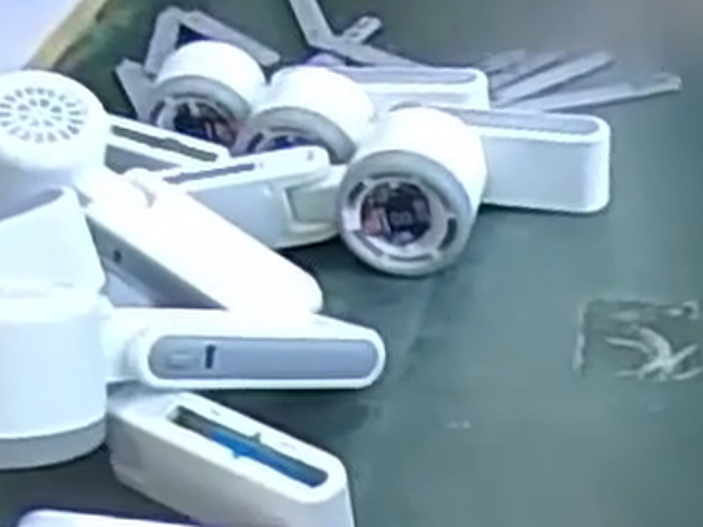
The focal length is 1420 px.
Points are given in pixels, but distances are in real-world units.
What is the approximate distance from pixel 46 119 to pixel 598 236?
9.43 inches

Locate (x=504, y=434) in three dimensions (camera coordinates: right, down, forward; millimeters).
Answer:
(56, 62, 519)

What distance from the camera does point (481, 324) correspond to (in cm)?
57.0

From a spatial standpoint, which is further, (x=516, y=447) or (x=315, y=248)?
(x=315, y=248)

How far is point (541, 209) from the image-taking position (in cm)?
63.5

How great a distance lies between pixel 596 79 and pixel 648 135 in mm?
59

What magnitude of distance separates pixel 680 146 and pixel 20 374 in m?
0.340

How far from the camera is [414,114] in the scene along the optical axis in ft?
2.051

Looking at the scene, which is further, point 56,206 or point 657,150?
point 657,150

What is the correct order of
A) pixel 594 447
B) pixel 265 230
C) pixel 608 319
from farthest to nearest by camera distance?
pixel 265 230
pixel 608 319
pixel 594 447

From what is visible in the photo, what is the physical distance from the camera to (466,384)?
1.786 ft

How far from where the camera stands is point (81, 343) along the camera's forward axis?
1.603 ft

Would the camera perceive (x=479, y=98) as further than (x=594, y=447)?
Yes

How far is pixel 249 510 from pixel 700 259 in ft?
0.771

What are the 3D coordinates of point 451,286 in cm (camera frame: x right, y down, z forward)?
(4.2, 1.0, 59.9)

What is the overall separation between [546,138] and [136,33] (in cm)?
33.6

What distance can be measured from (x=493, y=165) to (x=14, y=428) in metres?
0.246

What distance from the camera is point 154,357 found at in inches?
19.12

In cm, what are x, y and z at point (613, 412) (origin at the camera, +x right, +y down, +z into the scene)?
(9.6, 5.5, 51.9)

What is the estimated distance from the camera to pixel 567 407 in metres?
0.525

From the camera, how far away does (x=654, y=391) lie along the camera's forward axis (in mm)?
527

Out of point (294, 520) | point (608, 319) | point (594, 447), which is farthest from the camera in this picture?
point (608, 319)

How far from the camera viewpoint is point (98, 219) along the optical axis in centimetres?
58.2
